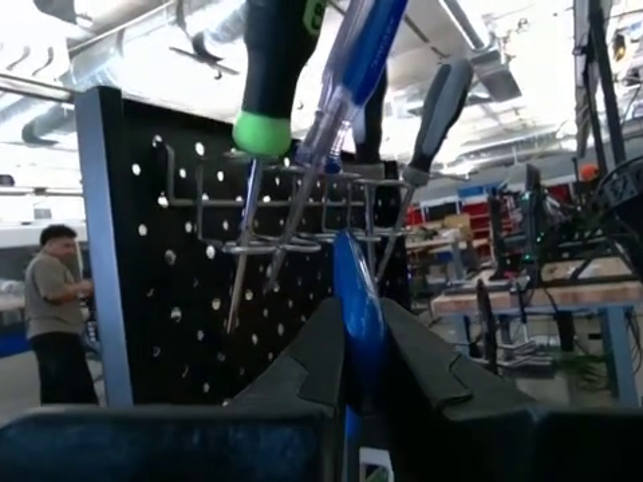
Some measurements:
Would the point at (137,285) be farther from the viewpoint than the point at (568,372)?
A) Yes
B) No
B) No
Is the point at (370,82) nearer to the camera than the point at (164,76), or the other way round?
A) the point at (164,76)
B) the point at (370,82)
B) the point at (370,82)
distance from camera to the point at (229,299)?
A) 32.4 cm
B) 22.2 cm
B) 22.2 cm
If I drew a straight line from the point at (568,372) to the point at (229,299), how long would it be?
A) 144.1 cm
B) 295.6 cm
B) 295.6 cm
